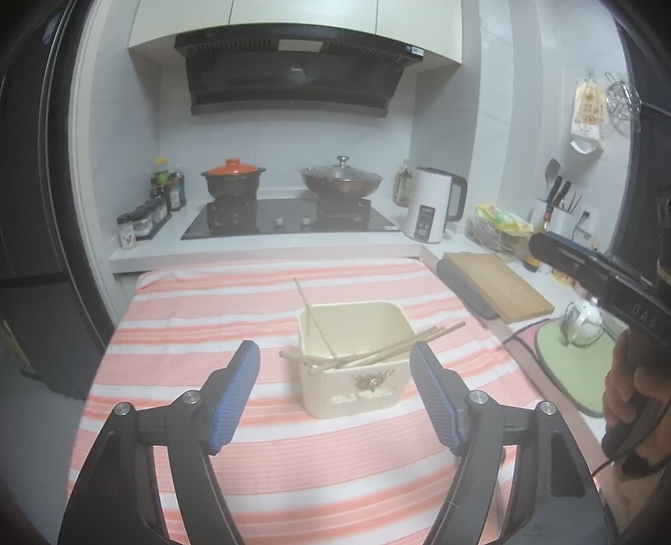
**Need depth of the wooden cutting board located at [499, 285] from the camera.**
0.580 meters

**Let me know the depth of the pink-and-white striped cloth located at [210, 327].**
0.491 meters

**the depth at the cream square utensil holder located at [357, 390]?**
0.319 meters

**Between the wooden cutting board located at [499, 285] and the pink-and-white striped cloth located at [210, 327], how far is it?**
0.703 meters

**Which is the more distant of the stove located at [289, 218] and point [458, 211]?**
the stove located at [289, 218]

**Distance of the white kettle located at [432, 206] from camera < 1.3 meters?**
yes

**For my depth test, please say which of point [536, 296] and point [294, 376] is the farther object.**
point [536, 296]

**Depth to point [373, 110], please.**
1.047 meters

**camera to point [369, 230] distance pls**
0.874 meters

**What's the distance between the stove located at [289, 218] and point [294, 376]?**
0.635 meters

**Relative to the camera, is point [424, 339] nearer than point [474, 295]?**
yes

